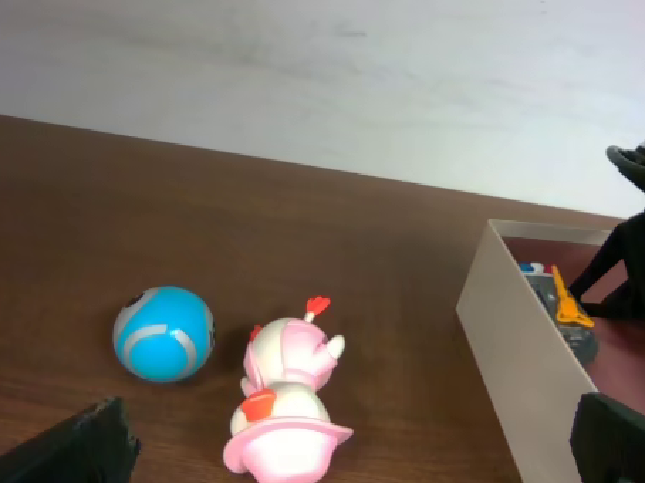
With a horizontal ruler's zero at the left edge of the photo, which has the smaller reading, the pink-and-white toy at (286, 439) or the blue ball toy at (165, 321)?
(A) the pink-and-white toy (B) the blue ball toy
B
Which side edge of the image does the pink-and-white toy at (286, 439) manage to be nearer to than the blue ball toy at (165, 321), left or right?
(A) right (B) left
A
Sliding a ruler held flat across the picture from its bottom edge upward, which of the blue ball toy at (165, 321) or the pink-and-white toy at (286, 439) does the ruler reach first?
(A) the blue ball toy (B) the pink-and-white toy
B
